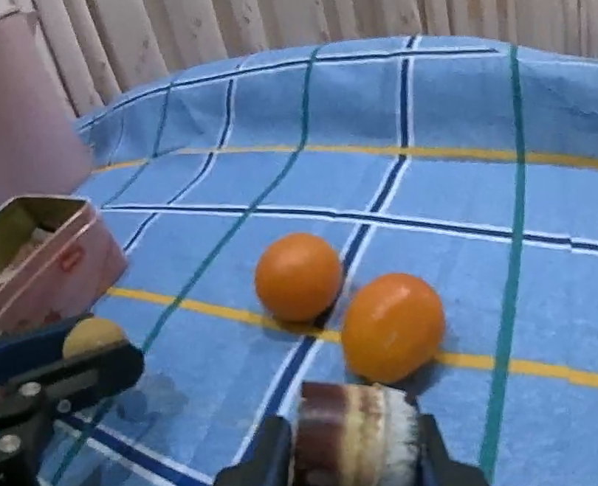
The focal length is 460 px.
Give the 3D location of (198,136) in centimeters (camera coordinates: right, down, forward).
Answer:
(-8.9, -9.6, 38.9)

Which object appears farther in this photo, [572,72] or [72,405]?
[572,72]

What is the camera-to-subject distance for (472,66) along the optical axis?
27.0 centimetres

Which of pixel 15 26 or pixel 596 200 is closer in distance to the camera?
pixel 596 200

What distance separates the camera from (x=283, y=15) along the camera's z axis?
115.6cm

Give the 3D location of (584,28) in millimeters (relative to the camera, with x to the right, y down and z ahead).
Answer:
(1329, -1125, 1709)

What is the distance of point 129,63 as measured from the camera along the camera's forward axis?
38.25 inches

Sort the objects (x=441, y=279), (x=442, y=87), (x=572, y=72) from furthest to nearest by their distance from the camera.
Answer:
(x=442, y=87) → (x=572, y=72) → (x=441, y=279)

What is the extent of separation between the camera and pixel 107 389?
0.146m

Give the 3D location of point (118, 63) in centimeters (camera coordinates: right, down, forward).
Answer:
(-43.4, -44.2, 96.5)

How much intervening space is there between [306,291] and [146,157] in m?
0.298

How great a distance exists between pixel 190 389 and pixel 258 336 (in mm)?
37

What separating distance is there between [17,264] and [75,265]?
5.47 inches

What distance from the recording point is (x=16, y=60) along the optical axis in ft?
1.160

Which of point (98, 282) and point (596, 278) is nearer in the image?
point (596, 278)

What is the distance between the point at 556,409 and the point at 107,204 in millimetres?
350

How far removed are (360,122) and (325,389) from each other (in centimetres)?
24.6

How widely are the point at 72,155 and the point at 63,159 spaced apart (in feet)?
0.051

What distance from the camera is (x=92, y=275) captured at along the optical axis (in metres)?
0.243

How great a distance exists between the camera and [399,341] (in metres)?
0.142

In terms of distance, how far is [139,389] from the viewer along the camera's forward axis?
18.2cm

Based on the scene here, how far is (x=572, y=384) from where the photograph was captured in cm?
13.0

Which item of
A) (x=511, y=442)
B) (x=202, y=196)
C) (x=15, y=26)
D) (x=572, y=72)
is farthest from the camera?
(x=15, y=26)
